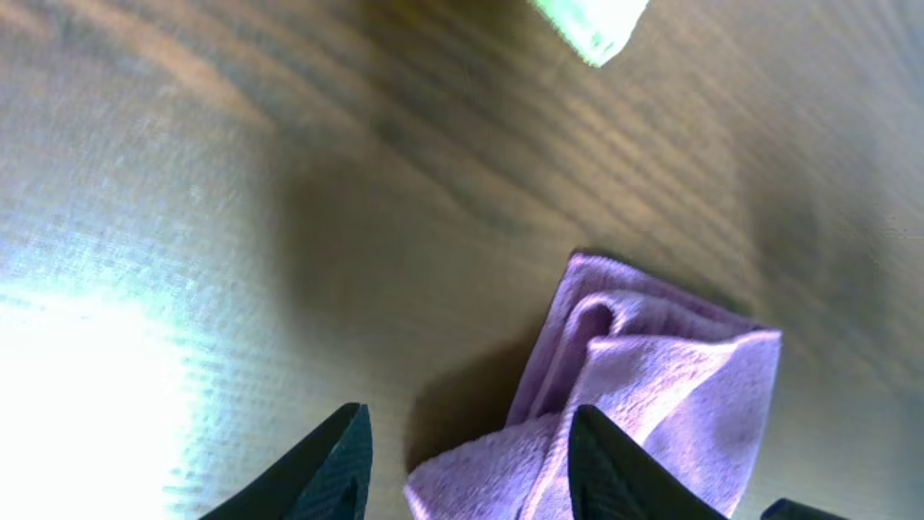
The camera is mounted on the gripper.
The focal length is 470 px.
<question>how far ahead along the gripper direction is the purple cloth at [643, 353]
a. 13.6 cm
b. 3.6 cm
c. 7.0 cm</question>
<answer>c.</answer>
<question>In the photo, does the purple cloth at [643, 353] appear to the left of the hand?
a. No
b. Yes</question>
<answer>a.</answer>
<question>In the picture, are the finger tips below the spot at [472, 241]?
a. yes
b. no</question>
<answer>a.</answer>
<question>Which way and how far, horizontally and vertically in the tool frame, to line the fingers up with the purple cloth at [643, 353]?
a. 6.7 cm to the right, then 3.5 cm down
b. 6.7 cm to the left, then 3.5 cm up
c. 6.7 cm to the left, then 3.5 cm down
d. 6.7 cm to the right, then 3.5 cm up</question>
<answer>a.</answer>
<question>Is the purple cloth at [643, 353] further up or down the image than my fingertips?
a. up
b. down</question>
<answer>a.</answer>
